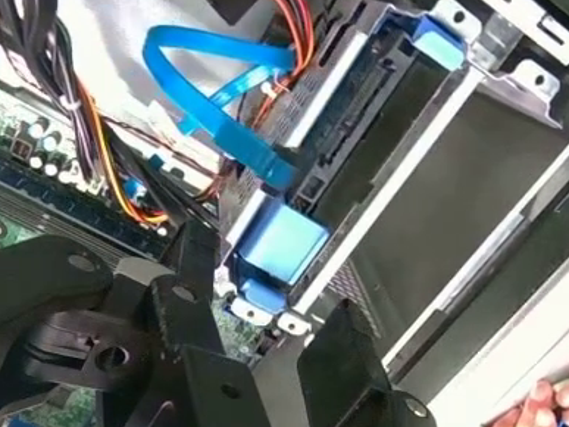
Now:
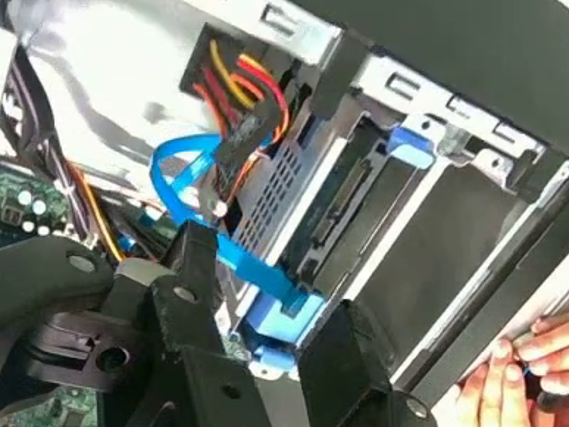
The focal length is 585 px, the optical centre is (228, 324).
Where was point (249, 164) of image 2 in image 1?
[269, 102]
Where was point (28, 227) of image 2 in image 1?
[36, 164]
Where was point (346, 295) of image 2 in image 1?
[350, 238]
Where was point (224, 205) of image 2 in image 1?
hidden
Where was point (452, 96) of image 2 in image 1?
out of view
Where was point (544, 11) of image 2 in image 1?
out of view
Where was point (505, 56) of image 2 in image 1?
out of view
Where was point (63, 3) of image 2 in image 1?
out of view
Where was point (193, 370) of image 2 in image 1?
on the gripper
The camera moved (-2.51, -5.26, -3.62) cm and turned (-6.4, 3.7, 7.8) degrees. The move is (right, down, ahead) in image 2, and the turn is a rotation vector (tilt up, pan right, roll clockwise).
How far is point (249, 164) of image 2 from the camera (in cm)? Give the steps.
Match in image 1: (269, 102)
Lens distortion: small
Without the rotation = (269, 102) rotated by (6.4, -3.7, -7.8) degrees = (196, 23)
Parallax in y = 23 - 164 = -141 px
Pixels from centre = 23 - 324 = -301 px
Depth = (focal length × move down - pixels from centre × move ahead) / parallax = (585 × (-5.26) - (-301) × (-3.62)) / (-141) = (-3077.1 - 1089.62) / (-141) = -4166.72 / (-141) = 29.6 cm
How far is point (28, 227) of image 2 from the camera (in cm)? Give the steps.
Match in image 1: (36, 164)
Lens distortion: small
Without the rotation = (36, 164) rotated by (6.4, -3.7, -7.8) degrees = (-41, 119)
Parallax in y = 119 - 227 = -108 px
Pixels from centre = 119 - 324 = -205 px
Depth = (focal length × move down - pixels from centre × move ahead) / parallax = (585 × (-5.26) - (-205) × (-3.62)) / (-108) = (-3077.1 - 742.1) / (-108) = -3819.2 / (-108) = 35.4 cm
